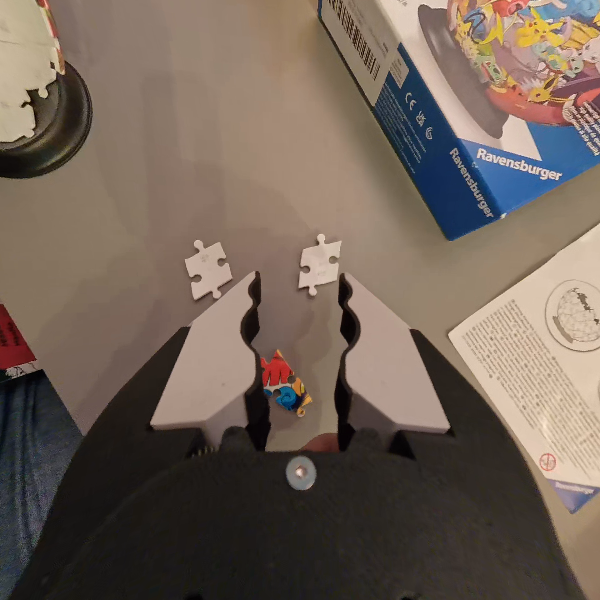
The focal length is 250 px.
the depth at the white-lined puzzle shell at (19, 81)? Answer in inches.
5.9 inches

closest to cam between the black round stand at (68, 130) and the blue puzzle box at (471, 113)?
the blue puzzle box

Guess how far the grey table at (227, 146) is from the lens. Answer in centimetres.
17.6 centimetres

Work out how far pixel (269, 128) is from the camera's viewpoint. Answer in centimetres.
17.8 centimetres

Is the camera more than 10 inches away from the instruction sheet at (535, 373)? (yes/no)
no

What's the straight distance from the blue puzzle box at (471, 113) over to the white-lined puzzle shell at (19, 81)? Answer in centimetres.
26.1 centimetres

